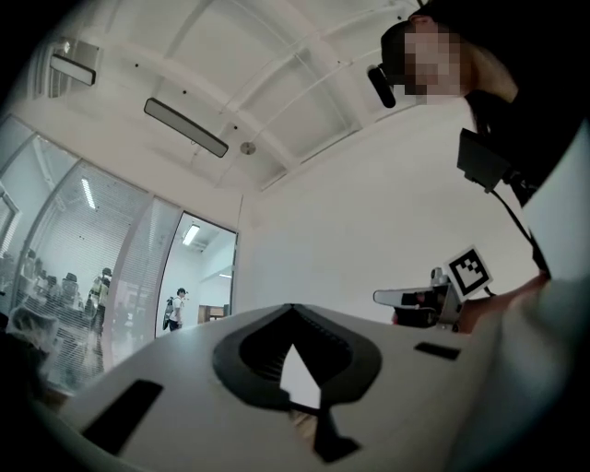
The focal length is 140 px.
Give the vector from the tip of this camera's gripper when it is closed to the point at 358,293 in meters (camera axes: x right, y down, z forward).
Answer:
(0.522, 0.428, 0.941)

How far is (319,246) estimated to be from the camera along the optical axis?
4.894 feet

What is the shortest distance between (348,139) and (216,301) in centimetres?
302.0

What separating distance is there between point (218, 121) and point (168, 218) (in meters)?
1.74

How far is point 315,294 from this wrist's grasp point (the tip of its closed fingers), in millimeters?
1304

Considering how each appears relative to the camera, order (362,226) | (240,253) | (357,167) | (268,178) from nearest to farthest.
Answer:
(362,226), (357,167), (240,253), (268,178)

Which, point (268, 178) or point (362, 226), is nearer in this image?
point (362, 226)

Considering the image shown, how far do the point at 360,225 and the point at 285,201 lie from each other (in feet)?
4.47

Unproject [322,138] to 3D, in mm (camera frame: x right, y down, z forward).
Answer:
(499, -1756, 2185)

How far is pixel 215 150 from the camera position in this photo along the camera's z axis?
1410mm

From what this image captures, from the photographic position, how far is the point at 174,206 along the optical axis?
4.829ft

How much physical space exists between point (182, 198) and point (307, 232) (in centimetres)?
176.6

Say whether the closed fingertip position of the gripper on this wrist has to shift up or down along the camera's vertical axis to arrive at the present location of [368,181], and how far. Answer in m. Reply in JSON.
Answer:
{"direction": "up", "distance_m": 0.683}

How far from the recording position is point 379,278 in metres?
0.99

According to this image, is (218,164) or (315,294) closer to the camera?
(315,294)

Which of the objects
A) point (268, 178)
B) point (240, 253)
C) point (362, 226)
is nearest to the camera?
point (362, 226)

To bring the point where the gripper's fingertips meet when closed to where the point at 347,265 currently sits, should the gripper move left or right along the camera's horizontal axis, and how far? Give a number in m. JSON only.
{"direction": "right", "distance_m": 0.474}

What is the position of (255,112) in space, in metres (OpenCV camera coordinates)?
(-0.606, -1.932, 1.717)

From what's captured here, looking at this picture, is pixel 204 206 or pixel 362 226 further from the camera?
pixel 204 206

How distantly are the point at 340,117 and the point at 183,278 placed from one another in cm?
313.0

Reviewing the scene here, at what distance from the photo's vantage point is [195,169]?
1880 mm

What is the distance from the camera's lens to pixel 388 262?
0.99 metres

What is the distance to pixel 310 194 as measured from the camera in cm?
194.7

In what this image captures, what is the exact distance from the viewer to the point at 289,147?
230.5 centimetres

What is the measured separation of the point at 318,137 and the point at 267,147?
922 millimetres

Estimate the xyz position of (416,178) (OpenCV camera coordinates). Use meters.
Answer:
(1.203, -0.571, 1.057)

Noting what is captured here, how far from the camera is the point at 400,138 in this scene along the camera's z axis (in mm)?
1334
